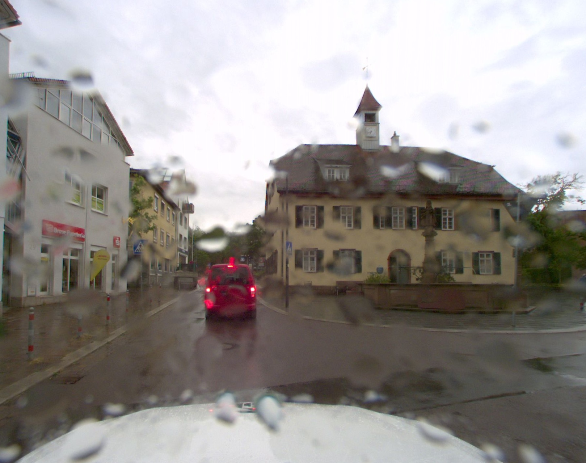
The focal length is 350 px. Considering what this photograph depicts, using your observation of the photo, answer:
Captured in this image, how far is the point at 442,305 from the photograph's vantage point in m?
13.2

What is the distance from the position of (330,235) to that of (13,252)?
731 inches

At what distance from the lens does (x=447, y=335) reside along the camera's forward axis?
8.83 m

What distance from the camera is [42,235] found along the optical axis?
14322mm

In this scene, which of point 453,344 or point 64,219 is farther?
point 64,219

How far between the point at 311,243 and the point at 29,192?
16888 millimetres

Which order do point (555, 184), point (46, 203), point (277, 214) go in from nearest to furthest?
1. point (46, 203)
2. point (277, 214)
3. point (555, 184)

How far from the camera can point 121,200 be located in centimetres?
2123

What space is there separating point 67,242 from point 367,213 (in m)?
19.1

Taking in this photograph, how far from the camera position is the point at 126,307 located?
36.6 feet

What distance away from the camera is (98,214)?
18731mm

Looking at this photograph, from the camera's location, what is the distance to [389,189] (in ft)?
86.0

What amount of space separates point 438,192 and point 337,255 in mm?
8217

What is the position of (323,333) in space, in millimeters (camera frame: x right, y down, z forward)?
(723, 2501, 8604)

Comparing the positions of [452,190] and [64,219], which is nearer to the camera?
[64,219]

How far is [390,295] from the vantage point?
1501 centimetres

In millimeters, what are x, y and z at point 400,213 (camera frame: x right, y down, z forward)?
(7421, -1159, 26435)

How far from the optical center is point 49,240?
14837 mm

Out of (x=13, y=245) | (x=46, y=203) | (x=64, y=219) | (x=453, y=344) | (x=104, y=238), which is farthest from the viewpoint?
(x=104, y=238)

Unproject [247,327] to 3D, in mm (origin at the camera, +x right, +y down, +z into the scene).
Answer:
(-1338, 2764, 9888)

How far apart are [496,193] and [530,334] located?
20.1m

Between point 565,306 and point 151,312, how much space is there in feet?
58.8

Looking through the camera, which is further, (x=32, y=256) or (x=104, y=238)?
(x=104, y=238)
